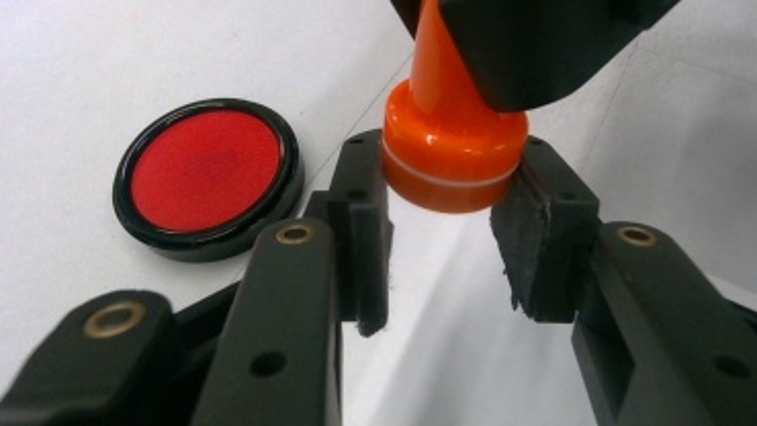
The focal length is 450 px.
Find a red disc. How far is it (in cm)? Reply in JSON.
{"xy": [207, 164], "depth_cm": 16.7}
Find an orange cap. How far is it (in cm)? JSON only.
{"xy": [451, 148], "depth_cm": 7.6}
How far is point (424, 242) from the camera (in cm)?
16.2
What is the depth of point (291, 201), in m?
0.166
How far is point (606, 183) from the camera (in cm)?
17.3
